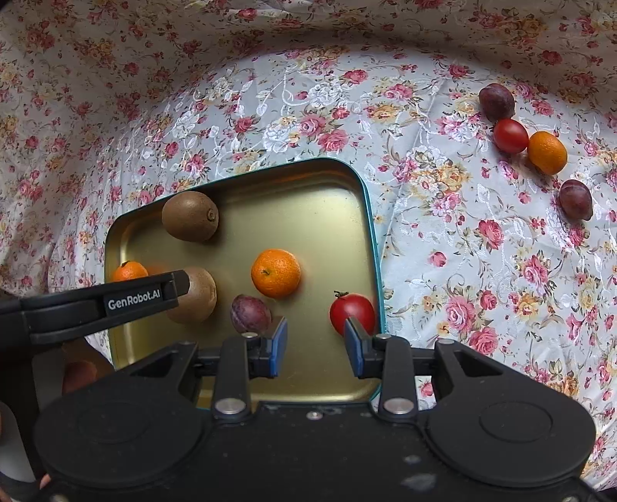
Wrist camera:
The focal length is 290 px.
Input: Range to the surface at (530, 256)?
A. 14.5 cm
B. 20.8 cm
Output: B. 20.8 cm
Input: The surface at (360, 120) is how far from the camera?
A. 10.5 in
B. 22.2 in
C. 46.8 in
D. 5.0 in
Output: A. 10.5 in
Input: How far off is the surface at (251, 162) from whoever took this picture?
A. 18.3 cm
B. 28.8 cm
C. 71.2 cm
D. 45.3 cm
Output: B. 28.8 cm
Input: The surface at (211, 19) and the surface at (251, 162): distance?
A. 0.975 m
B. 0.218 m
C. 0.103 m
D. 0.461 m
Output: B. 0.218 m
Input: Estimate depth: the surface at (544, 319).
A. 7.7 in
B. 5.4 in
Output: A. 7.7 in
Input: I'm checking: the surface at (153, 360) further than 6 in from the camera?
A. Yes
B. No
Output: B. No
